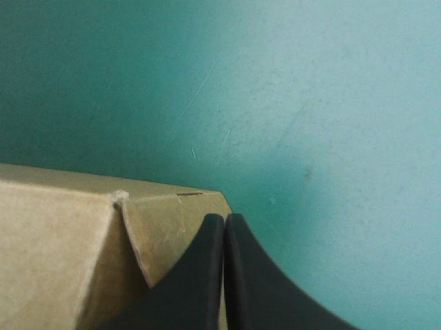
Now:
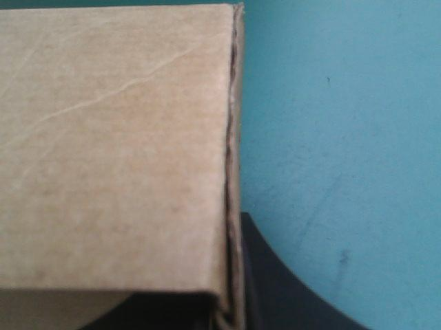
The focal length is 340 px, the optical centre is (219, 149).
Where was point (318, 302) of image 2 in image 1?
on the gripper
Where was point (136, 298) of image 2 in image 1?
on the gripper
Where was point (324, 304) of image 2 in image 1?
on the gripper
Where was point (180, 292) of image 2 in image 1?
on the gripper
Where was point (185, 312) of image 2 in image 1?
on the gripper
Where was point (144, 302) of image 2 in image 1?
on the gripper
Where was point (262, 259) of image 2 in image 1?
on the gripper
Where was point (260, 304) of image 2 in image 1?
on the gripper
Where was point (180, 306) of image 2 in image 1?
on the gripper
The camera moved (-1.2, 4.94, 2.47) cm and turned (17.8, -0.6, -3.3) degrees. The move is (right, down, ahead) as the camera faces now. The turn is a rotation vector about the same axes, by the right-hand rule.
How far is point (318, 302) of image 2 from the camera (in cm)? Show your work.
Match in image 1: it moves with the camera, so can't triangulate
Estimated depth ≈ 7.0 cm
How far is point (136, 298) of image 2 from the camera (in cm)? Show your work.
Match in image 1: it moves with the camera, so can't triangulate
Estimated depth ≈ 6.9 cm
